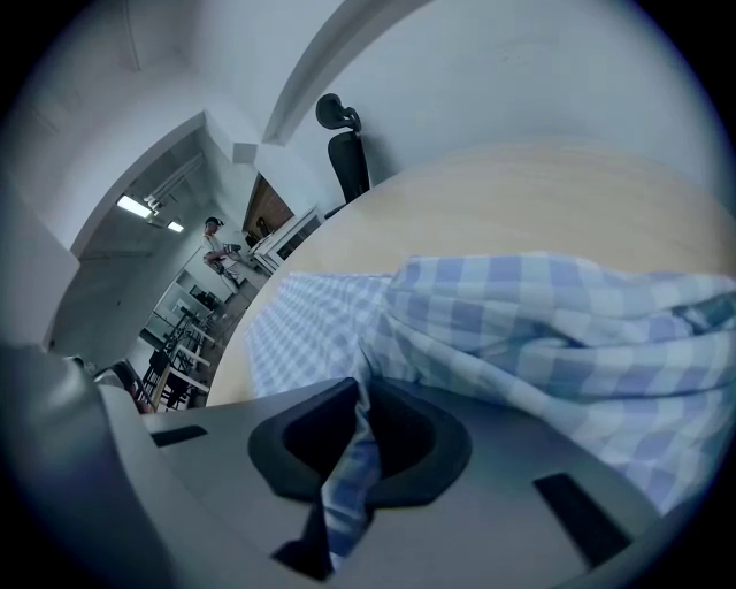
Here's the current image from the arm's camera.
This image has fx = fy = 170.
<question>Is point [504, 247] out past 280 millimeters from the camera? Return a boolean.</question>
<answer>false</answer>
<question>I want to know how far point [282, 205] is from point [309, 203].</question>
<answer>1029 millimeters</answer>
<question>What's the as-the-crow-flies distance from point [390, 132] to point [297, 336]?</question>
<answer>1048 millimeters</answer>
